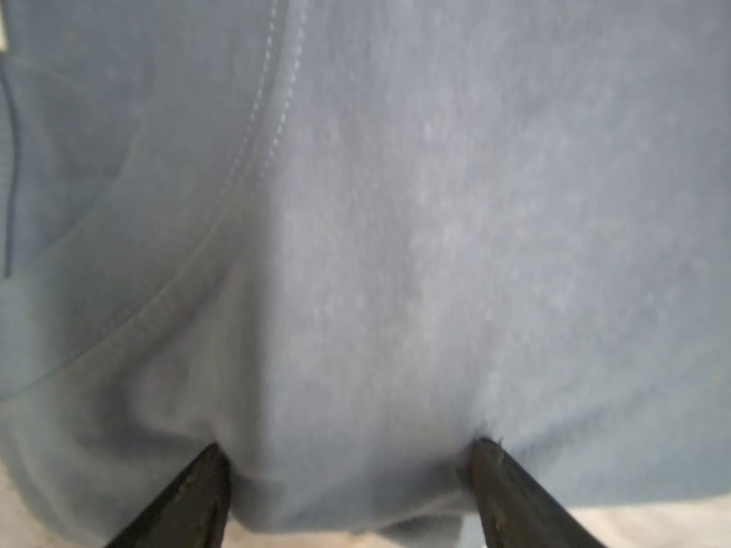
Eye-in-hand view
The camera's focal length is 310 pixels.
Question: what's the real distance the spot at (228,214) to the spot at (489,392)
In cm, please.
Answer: 8.9 cm

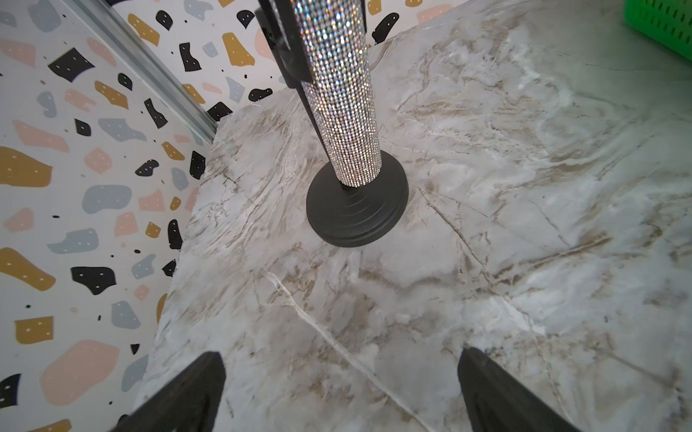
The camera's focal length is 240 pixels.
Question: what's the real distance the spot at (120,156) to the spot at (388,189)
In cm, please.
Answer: 36.7 cm

